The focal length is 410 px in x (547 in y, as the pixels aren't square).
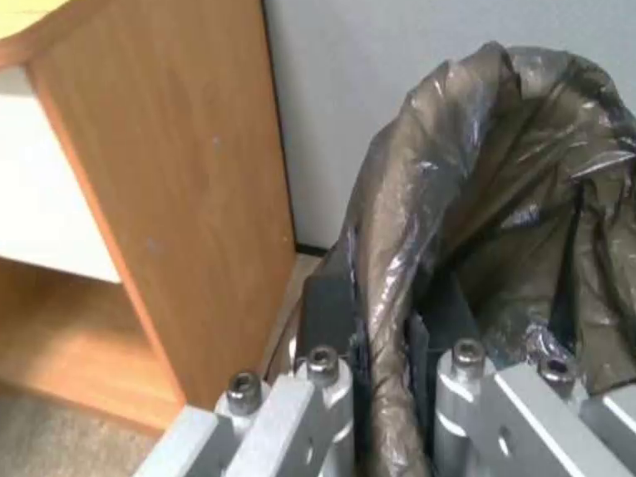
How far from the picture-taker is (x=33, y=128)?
0.272m

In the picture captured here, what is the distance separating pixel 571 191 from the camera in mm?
154

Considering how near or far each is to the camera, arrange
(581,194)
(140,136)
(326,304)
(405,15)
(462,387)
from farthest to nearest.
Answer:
(405,15) > (140,136) > (581,194) > (326,304) > (462,387)

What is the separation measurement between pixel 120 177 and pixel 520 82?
284mm

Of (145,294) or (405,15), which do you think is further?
(405,15)

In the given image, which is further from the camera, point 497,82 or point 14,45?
point 14,45

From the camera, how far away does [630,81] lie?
0.415 m

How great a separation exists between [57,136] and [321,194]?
0.416m

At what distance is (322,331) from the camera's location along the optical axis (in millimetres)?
113

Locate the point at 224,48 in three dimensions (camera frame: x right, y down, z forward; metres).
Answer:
(-0.098, -0.150, 0.438)

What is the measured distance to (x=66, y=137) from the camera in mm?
271

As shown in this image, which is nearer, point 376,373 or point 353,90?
point 376,373

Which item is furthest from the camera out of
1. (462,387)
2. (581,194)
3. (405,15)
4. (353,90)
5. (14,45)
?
(353,90)

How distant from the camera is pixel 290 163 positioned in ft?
2.082

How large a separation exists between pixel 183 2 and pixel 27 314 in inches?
18.92

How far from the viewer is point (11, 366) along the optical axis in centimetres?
58.2

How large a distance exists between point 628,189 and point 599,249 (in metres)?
0.020

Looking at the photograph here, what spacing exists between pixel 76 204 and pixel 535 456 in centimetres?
32.6

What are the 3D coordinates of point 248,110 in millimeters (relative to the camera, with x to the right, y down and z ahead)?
(-83, -117, 503)

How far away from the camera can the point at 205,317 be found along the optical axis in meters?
0.454

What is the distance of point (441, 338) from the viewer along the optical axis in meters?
0.108

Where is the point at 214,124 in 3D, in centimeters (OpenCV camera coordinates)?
(-10.7, -8.9, 43.3)

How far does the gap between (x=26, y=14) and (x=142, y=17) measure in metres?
0.087
